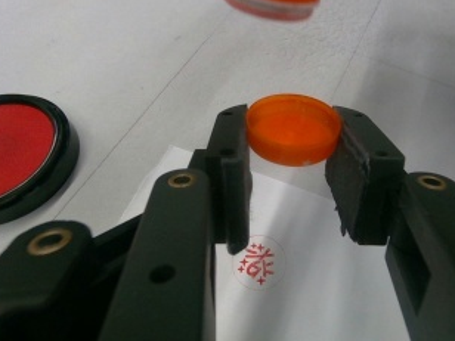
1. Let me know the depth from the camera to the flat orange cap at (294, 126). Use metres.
0.08m from the camera.
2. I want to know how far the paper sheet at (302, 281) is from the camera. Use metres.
About 0.14m.
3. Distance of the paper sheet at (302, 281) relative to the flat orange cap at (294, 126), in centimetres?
8cm
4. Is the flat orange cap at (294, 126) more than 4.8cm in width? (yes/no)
no
